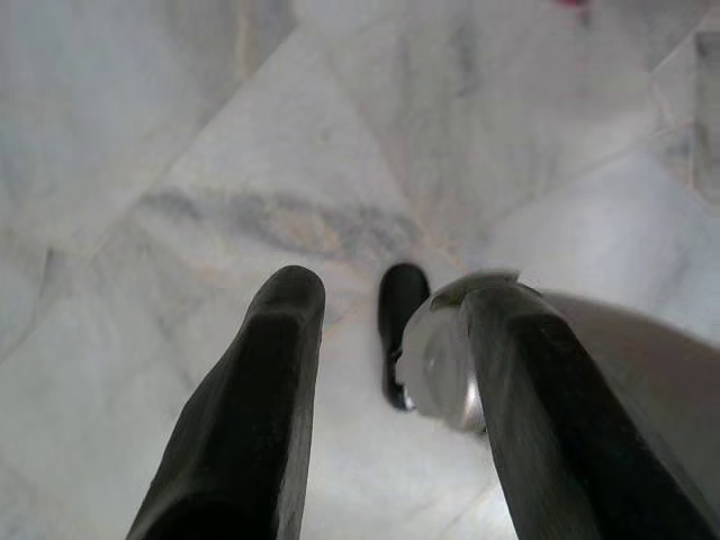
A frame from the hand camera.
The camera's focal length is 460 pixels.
A string stretched from point (538, 375) to point (347, 106) would measure 60.1 cm.
Of point (440, 245) and point (538, 375), the shallower in depth is point (538, 375).
Looking through the camera, point (153, 145) is about 62.7 cm away.
Measured in 3D, the distance from point (440, 245) to point (358, 221) is 11.6 cm.
Point (572, 181) and point (669, 158) sit about 13.8 cm from each other.
